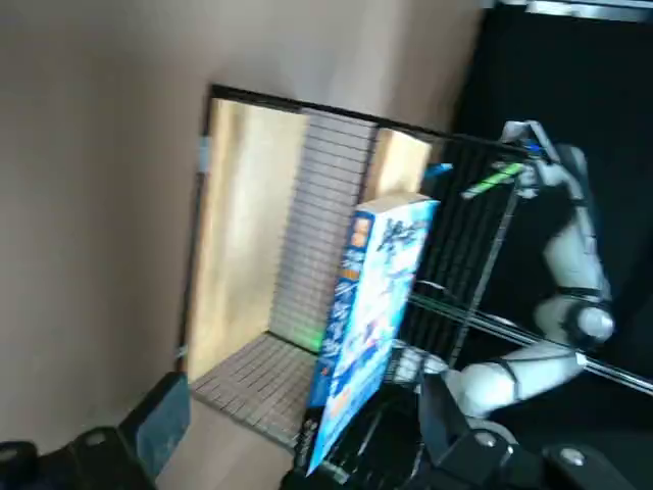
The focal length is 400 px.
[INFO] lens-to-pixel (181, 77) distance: 297 millimetres.
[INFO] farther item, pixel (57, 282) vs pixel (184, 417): Pixel (57, 282).
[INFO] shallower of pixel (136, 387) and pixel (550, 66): Pixel (136, 387).
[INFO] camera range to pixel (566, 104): 1238 millimetres.
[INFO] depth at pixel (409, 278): 362 millimetres.
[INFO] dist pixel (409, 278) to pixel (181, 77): 251 millimetres.
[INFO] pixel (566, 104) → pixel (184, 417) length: 1459 millimetres.
